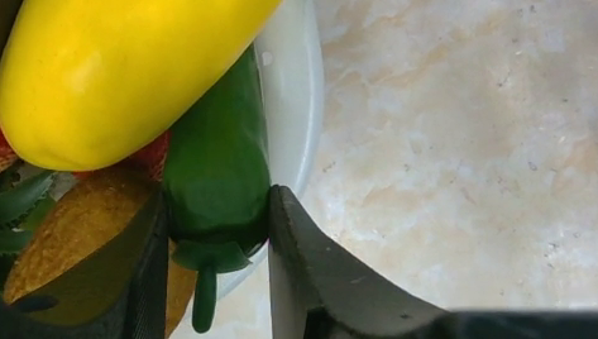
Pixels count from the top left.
Is the distance from the camera to the green pepper at (215, 148) smaller than the distance from the camera to point (266, 282)?
Yes
If you measured straight from the green pepper at (215, 148) to point (554, 90) with a ruler, what would you get in centimetres? Number only.
24.2
How far into the scene is point (371, 200), counting from the camera in centimetres? Number only.
33.4
Point (206, 176) — depth in centimetres? Number only.
14.4
Of point (510, 34) and point (277, 81), which sits deeper in the scene?
point (510, 34)
What is the depth value of point (554, 90) in centimetres? Number only.
32.4
